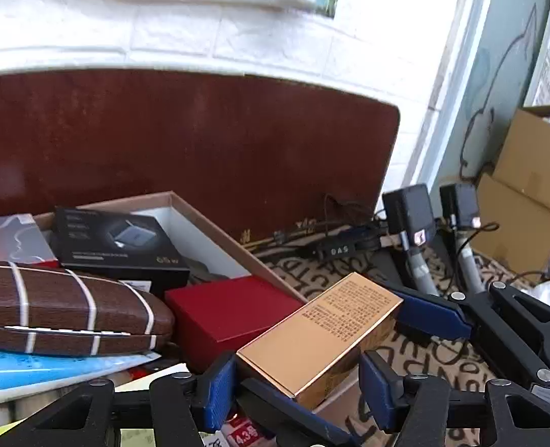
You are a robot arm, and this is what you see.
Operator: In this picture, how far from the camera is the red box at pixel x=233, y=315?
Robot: 23.5 centimeters.
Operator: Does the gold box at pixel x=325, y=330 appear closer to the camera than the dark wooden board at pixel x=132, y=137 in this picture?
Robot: Yes.
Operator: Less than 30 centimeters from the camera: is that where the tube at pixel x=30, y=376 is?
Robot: Yes.
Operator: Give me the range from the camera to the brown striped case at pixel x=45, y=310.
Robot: 16.2 centimeters.
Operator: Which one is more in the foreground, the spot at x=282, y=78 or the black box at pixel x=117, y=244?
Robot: The black box at pixel x=117, y=244.
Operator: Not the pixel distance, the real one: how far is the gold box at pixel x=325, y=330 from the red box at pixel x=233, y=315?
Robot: 10.9 centimeters.
